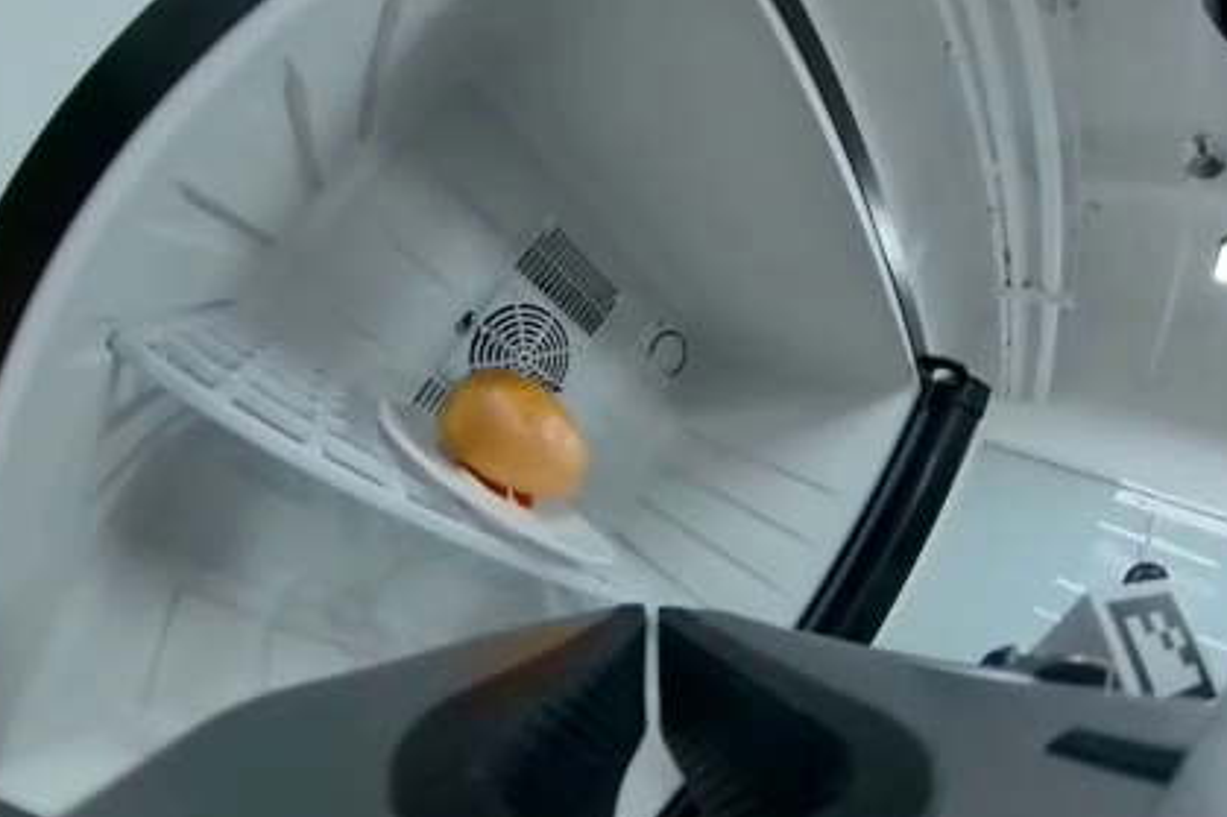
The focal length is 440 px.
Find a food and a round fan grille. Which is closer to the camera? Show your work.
Food: pixel (505, 426), depth ≈ 21.8 cm
Round fan grille: pixel (519, 338), depth ≈ 32.3 cm
Depths: 21.8 < 32.3
Closer: food
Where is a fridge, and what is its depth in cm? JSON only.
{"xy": [499, 98], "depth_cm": 26.5}
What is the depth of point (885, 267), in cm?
23.9
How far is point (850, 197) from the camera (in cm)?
20.4
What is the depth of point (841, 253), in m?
0.242
